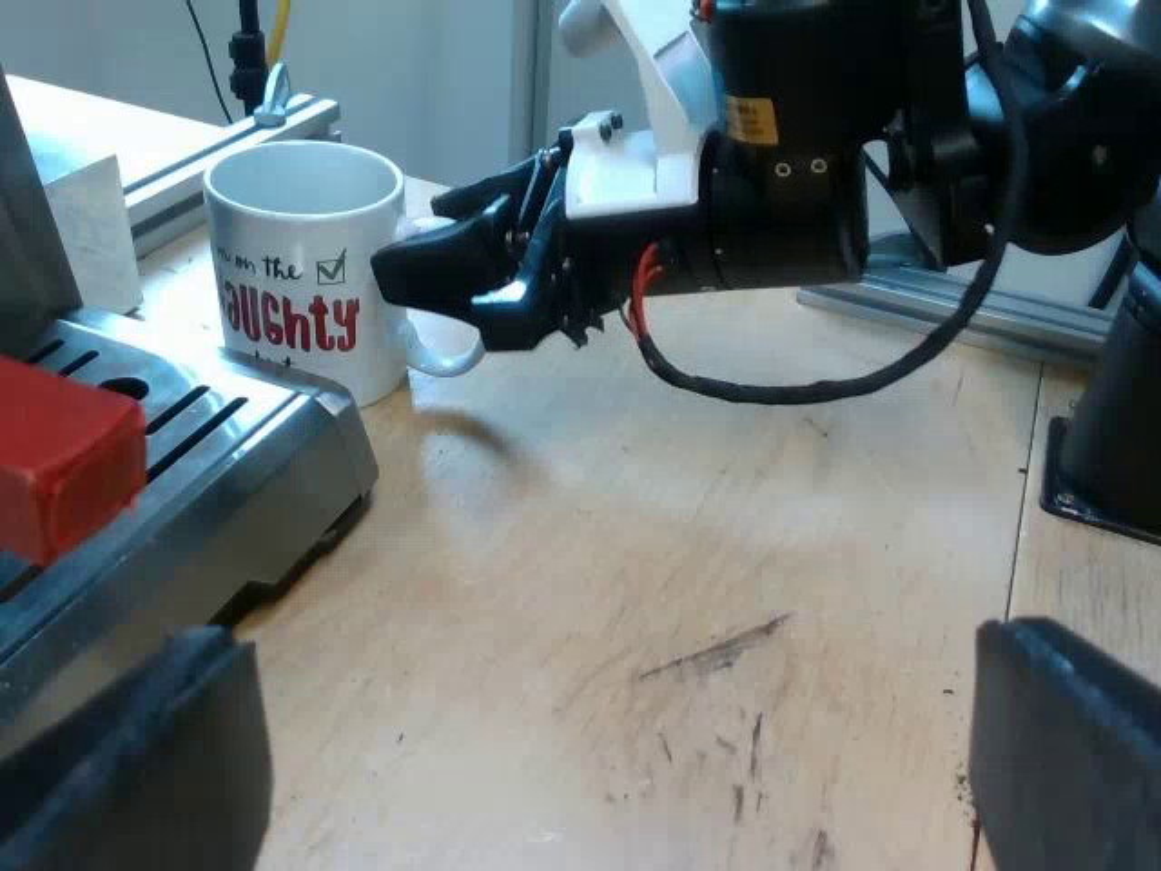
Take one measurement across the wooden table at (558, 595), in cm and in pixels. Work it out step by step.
Real size ≈ 29.4 cm
Endpoints: (287, 595), (1058, 595)
Apparent size = 1058 − 287 = 771 px
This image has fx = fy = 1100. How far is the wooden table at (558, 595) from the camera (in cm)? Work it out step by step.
Depth = focal length × real size / apparent size = 1100 × 29.4 / 771 = 41.9 cm
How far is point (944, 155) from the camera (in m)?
0.34
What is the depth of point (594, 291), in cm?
40.5
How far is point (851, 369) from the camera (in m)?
0.56
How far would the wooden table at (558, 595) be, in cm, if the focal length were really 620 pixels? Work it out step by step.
Depth = focal length × real size / apparent size = 620 × 29.4 / 771 = 23.6 cm
